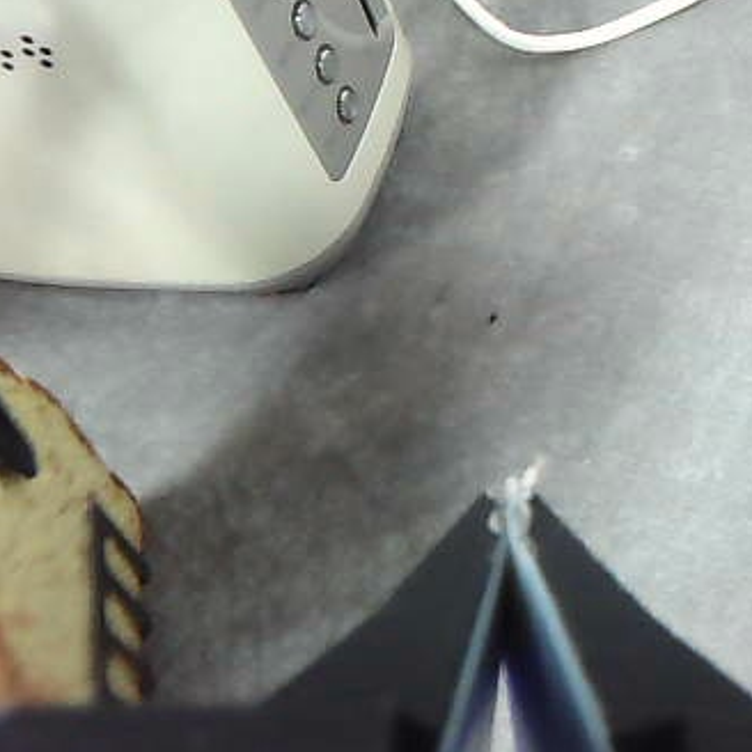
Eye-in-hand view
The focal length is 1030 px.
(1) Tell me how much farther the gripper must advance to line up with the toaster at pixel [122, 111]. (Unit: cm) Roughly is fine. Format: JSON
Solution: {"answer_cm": 21}
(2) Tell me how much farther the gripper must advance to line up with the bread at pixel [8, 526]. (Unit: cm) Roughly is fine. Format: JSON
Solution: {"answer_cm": 12}
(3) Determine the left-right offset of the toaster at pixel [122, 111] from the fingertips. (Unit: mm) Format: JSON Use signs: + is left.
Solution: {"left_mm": 127}
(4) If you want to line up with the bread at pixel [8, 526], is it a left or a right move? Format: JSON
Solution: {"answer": "left"}
